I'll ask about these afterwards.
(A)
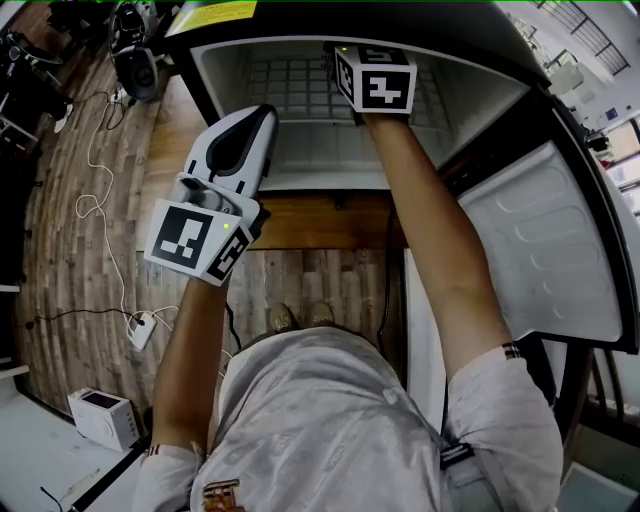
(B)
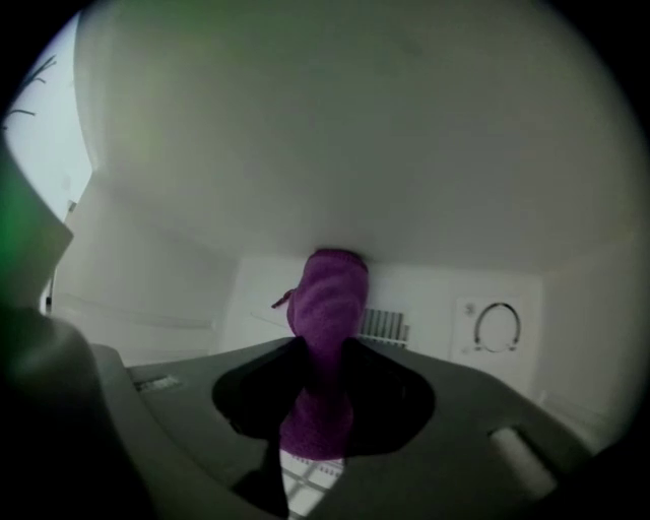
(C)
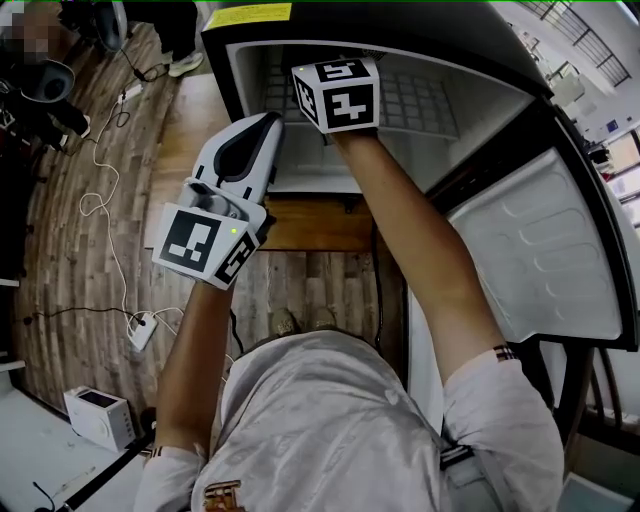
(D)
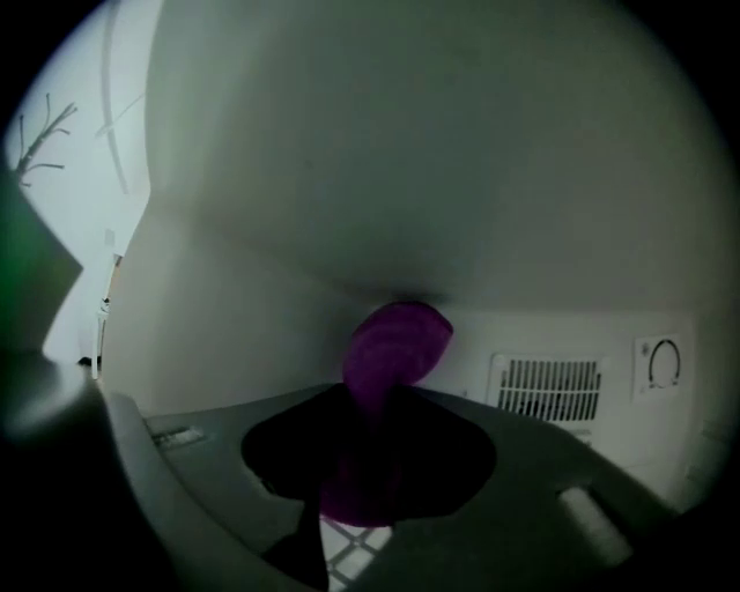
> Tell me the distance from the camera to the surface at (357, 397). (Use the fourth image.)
94 millimetres
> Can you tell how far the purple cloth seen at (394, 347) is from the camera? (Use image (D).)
104 millimetres
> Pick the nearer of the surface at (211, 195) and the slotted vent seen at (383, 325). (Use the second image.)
the surface at (211, 195)
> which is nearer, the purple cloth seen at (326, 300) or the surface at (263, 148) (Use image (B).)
the surface at (263, 148)
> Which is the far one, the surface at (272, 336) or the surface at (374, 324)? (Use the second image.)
the surface at (272, 336)
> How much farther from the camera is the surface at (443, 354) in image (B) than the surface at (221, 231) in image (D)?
20 millimetres
